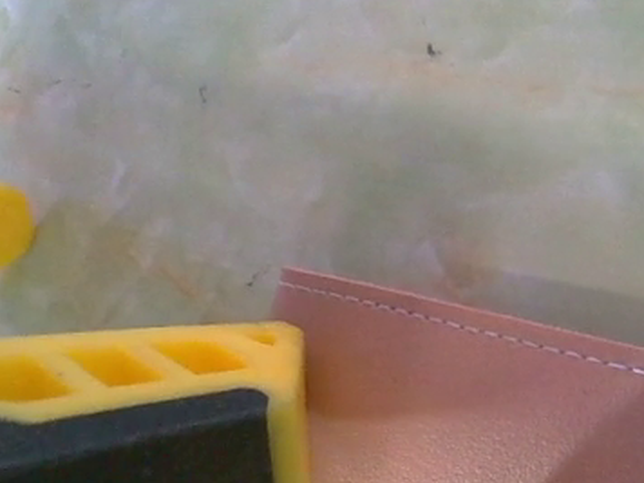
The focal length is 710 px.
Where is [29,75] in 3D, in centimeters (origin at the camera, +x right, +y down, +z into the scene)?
(-7.3, -4.1, 19.2)

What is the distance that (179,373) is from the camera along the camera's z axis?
3.12 inches

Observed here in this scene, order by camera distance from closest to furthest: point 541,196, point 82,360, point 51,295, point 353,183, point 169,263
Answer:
point 82,360 < point 541,196 < point 353,183 < point 169,263 < point 51,295

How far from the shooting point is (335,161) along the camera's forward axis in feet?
0.43

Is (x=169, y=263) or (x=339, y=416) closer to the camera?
(x=339, y=416)

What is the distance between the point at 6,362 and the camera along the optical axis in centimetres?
7.3

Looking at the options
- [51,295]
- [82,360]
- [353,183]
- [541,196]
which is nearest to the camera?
[82,360]

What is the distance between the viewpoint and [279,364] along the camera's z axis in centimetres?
9.0

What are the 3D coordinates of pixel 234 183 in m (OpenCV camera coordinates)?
(-0.017, -0.011, 0.144)

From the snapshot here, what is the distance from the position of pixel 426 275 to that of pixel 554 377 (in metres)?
0.03

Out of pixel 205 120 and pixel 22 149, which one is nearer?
pixel 205 120

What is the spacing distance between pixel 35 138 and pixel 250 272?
8.1cm

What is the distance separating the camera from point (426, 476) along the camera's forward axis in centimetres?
10.2

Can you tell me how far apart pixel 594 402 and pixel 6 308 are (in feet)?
0.48

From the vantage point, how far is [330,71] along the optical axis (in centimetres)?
13.5

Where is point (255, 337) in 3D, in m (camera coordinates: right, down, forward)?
(-0.009, 0.014, 0.101)

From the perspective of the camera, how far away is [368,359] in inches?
4.40

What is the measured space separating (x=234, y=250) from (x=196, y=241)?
0.035 feet

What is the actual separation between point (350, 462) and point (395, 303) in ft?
0.09

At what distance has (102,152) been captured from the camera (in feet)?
0.56

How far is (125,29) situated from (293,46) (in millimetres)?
51

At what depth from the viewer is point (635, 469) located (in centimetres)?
8.5

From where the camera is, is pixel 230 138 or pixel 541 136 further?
pixel 230 138
